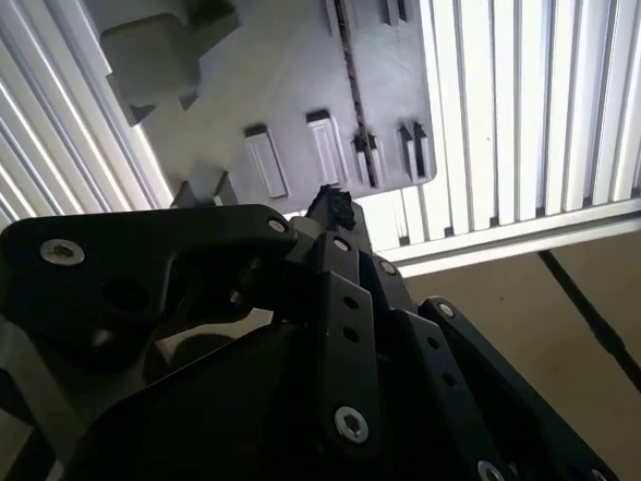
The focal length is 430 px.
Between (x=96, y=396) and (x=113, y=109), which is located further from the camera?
(x=113, y=109)

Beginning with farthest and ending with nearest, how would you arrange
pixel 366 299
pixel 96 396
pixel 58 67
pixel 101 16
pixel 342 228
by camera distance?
pixel 58 67
pixel 101 16
pixel 342 228
pixel 366 299
pixel 96 396

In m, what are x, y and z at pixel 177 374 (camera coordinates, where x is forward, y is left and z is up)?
(0.068, 0.022, -0.021)

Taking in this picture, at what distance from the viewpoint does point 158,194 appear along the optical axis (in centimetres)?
35.3

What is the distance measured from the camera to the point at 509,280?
137.9 centimetres

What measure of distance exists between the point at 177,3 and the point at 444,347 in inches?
10.86

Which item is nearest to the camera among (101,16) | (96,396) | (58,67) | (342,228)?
(96,396)

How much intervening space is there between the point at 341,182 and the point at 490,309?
49.36 inches

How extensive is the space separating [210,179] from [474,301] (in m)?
1.25

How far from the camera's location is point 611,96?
31.3 centimetres

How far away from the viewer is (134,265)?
0.08m

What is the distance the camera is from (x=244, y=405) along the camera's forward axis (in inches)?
2.65

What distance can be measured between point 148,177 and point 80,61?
0.09 metres

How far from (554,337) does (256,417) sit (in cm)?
166.0

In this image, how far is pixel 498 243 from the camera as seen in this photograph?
0.39 m

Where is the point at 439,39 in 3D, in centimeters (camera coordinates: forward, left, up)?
(29.1, -8.2, 13.8)

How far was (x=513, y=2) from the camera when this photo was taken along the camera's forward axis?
27.8 centimetres

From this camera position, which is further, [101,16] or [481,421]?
[101,16]

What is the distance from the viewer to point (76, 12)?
27.8cm

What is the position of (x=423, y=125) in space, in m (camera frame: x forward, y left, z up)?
(0.316, -0.076, 0.085)

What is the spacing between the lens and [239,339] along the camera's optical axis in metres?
0.08

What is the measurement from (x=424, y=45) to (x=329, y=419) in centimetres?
28.7

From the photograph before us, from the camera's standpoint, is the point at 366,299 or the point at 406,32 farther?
the point at 406,32
